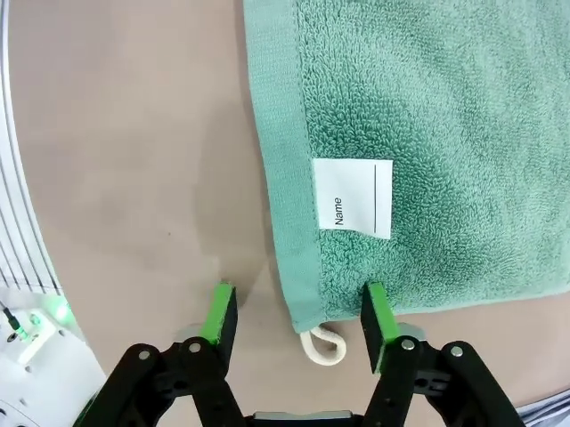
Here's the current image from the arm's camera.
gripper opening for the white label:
3 cm.
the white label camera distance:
13 cm.
